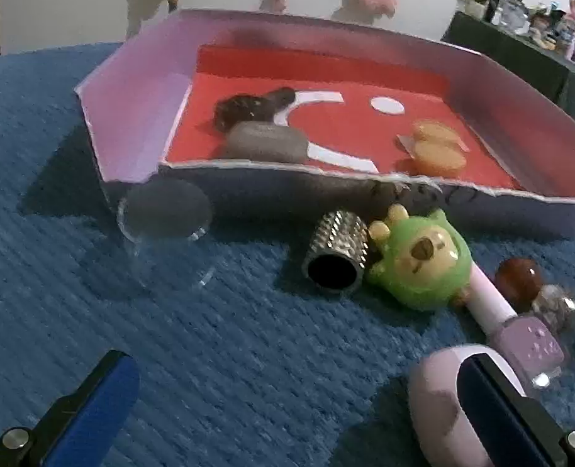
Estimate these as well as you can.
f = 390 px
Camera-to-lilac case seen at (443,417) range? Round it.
4 inches

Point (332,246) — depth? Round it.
6 inches

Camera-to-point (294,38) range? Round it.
13 inches

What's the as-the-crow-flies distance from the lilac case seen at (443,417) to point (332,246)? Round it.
3 inches

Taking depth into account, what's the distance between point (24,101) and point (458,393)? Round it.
15 inches

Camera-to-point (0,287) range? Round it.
6 inches

